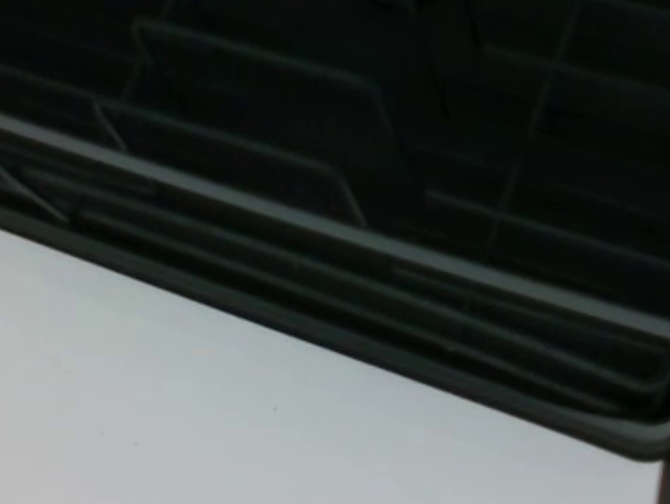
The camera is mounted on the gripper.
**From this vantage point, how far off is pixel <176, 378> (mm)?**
397 millimetres.

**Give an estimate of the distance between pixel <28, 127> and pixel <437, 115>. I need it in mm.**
148 millimetres.

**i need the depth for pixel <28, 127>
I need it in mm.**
333 millimetres.

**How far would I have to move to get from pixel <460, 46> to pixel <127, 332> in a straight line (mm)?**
163 millimetres.

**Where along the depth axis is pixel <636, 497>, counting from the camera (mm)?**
358 millimetres.

